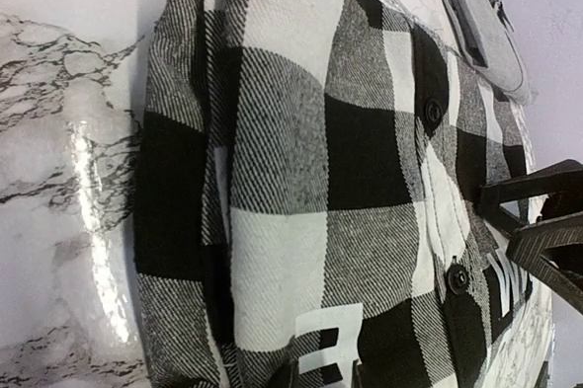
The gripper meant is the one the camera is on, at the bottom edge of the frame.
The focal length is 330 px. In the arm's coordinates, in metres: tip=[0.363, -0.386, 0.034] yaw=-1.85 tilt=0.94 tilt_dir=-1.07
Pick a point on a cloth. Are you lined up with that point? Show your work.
Cloth: at (323, 142)
Where the gripper would land if it went straight down: (320, 377)
Error right in the image: about -0.005 m
Error up in the image: about 0.071 m
Image right, in the arm's axes = (cos(yaw), sin(yaw)) = (cos(-1.85), sin(-1.85)) = (-0.276, -0.961)
Image up, in the arm's axes = (-sin(yaw), cos(yaw)) = (0.961, -0.276)
Move = error right * image right + error up * image up = -0.005 * (-0.276, -0.961) + 0.071 * (0.961, -0.276) = (0.070, -0.015) m
Goal = tip + move = (0.363, -0.386) + (0.070, -0.015) = (0.433, -0.401) m
Distance to move = sqrt(0.070^2 + (-0.015)^2) = 0.072 m
Lined up (within 0.02 m)? 0.072 >= 0.02, so no
